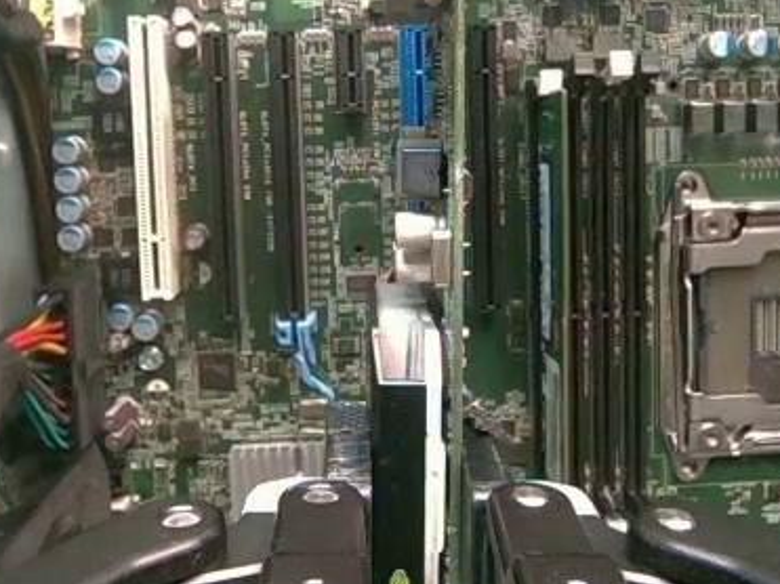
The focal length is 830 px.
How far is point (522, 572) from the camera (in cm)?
9.0
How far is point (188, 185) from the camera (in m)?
0.262
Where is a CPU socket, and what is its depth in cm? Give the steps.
Pixel: (774, 366)
Edge pixels: (769, 203), (778, 453)
Apparent size = √((778 - 769)² + (453 - 203)²) = 250 px
Physical size ≈ 8.3 cm
Depth = focal length · physical size / apparent size = 830 · 8.3 / 250 = 27.6 cm
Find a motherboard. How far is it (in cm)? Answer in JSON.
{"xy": [732, 103], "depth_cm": 26.0}
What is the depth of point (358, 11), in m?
0.261
